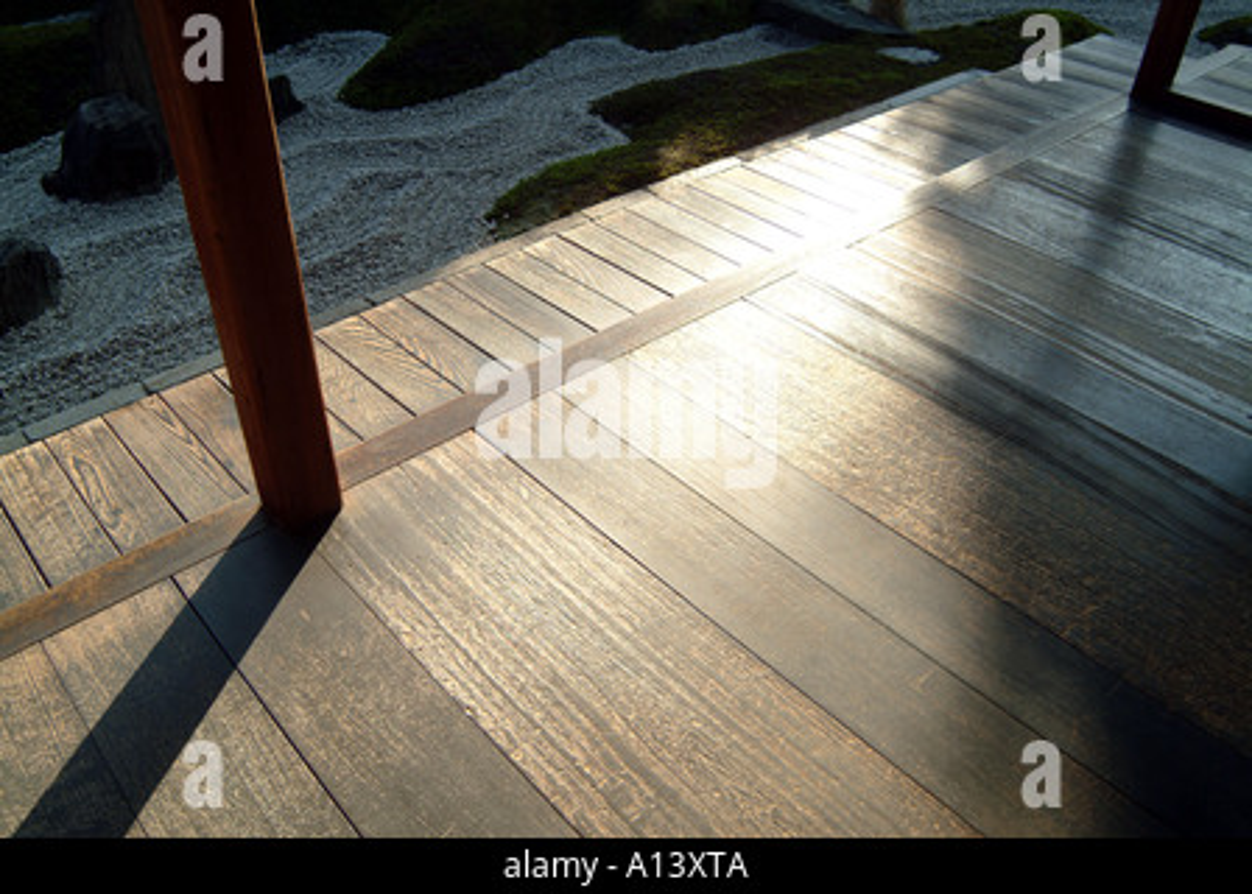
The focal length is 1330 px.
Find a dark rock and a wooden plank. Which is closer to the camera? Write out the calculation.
Dark rock: pixel (110, 152), depth ≈ 435.3 cm
Wooden plank: pixel (820, 643), depth ≈ 205.0 cm
Comparison: 205.0 < 435.3
Closer to the camera: wooden plank
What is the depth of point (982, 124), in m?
3.88
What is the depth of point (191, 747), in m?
1.88
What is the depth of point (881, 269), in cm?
303.5
